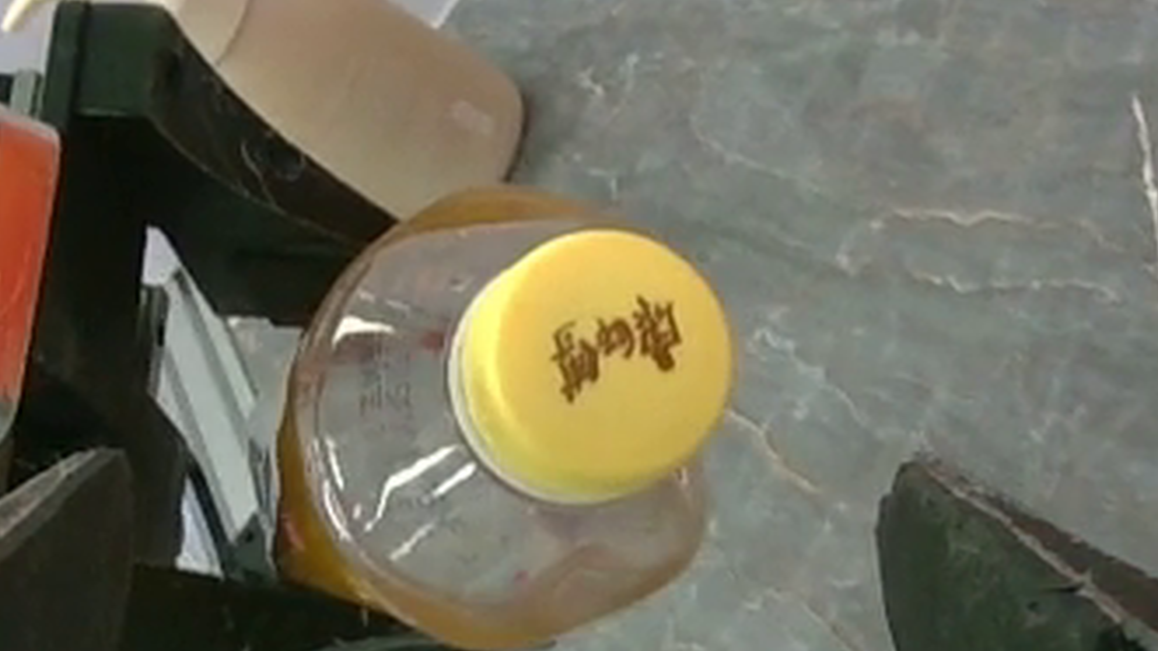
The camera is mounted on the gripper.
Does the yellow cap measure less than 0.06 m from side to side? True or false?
True.
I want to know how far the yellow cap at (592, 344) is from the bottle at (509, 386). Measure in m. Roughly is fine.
0.01 m.
